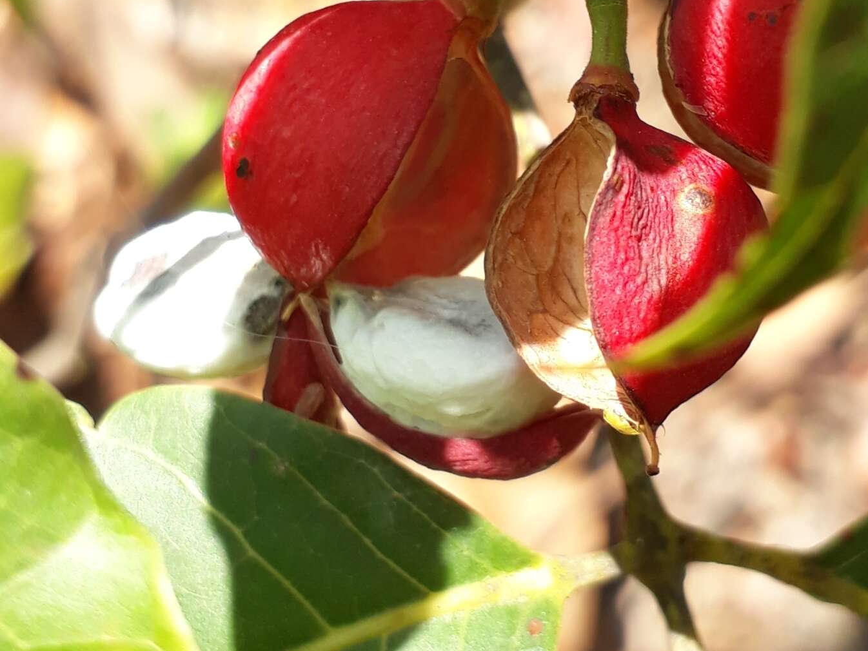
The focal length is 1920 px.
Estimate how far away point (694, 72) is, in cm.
10.7
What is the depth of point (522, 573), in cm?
13.5
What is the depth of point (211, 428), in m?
0.129
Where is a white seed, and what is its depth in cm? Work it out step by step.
Pixel: (436, 357)
Opposite edges: (331, 301), (542, 412)
Size in pixels = sqrt((542 - 331)^2 + (412 - 301)^2) = 238 px
Physical size: about 1.5 cm
Depth = focal length * physical size / size in pixels = 1920 * 1.5 / 238 = 12.1 cm
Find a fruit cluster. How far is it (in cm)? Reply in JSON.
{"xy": [407, 78], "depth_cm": 11.1}
